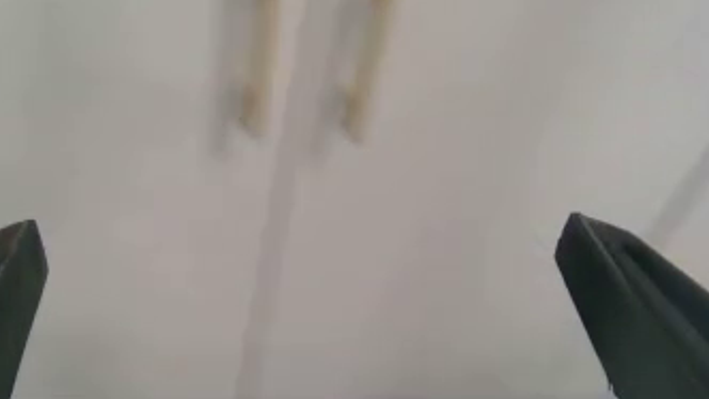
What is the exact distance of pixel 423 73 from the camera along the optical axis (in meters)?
0.562

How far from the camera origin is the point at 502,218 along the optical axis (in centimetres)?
69.7

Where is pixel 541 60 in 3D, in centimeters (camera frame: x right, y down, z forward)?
(14.1, -10.6, 58.0)

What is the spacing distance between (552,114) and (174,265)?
357 mm

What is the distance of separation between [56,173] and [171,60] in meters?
0.140

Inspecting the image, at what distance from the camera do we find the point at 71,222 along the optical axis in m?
0.577

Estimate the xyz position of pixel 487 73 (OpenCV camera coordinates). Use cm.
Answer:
(10.0, -9.7, 57.7)

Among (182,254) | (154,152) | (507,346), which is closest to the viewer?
(154,152)

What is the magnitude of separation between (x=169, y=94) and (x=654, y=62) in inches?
15.26

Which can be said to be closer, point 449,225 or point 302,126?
point 302,126

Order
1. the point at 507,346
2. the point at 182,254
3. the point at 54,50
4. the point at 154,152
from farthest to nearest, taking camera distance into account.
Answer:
the point at 507,346 > the point at 182,254 > the point at 154,152 > the point at 54,50

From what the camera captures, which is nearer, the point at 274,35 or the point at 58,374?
the point at 274,35

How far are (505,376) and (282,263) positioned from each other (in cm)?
38.2

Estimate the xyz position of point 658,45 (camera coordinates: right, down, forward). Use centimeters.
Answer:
(23.4, -11.8, 59.9)

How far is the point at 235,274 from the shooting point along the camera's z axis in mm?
664

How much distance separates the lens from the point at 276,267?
2.206ft

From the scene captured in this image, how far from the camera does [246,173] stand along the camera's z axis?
1.925ft

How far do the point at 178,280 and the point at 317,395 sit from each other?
10.89 inches

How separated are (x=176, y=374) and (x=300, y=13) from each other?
1.450 feet

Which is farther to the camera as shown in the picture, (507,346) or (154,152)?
(507,346)

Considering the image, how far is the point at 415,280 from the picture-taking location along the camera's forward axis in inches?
28.76

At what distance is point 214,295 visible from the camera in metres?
0.679

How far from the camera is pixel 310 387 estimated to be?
32.54 inches
